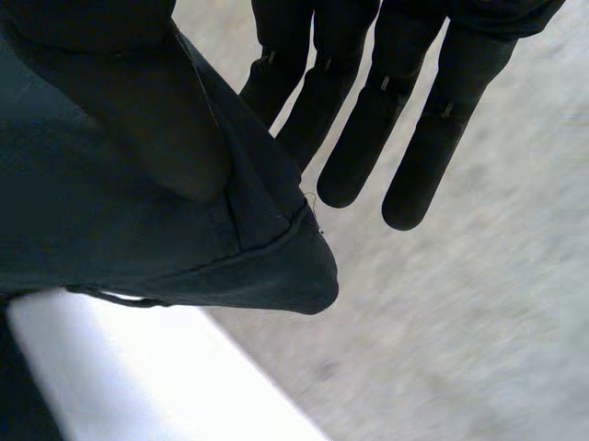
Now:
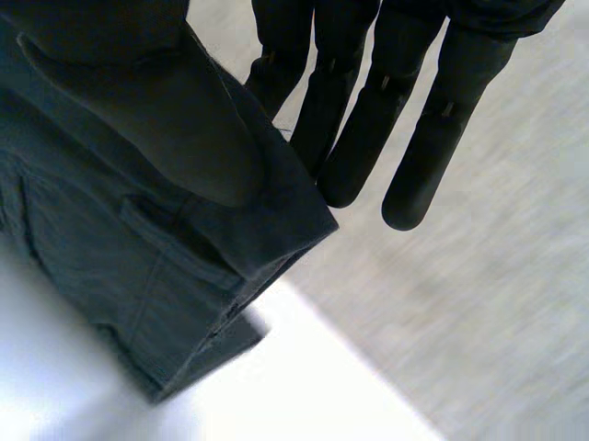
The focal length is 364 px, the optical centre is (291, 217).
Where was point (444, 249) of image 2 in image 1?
[496, 385]
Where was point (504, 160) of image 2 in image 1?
[557, 272]
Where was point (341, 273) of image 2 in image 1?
[368, 414]
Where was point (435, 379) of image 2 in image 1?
out of view
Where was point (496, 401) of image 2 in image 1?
out of view
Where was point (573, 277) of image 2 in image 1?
out of view
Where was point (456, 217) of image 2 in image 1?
[507, 343]
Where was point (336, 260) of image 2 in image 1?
[360, 397]
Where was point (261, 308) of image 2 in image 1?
out of view
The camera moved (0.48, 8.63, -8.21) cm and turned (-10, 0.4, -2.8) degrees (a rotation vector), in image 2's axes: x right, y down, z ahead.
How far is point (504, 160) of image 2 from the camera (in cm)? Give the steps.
In image 1: (557, 272)
Lens distortion: small
Without the rotation = (557, 272) rotated by (10, -0.4, 2.8) degrees = (548, 221)
Parallax in y = 221 − 160 = 61 px
Pixels from centre = 221 − 217 = 4 px
Depth = (focal length × move down − pixels from centre × move ahead) ÷ parallax = (364 × 8.63 − 4 × (-8.21)) ÷ 61 = (3141.32 − (-32.84)) ÷ 61 = 3174.16 ÷ 61 = 52.0 cm
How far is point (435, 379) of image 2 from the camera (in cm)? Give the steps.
In image 1: out of view, so can't triangulate
Depth ≈ 55.4 cm
